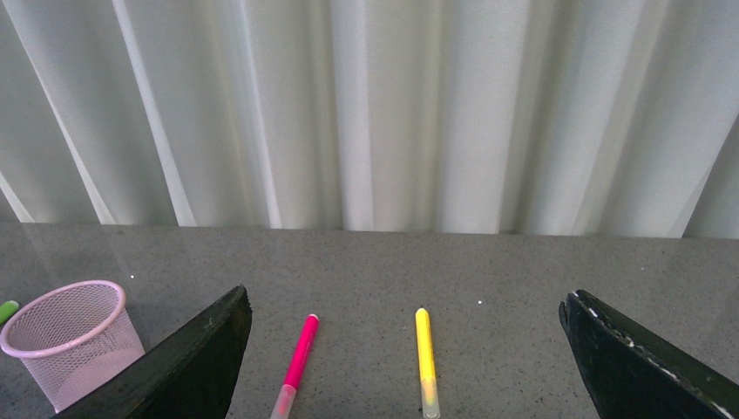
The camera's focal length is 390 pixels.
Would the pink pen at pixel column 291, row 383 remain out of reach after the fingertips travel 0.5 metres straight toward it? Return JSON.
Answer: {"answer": false}
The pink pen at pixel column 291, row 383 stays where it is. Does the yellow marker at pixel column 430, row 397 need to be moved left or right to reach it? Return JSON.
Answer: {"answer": "left"}
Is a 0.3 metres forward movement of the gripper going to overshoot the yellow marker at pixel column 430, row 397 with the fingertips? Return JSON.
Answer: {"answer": true}
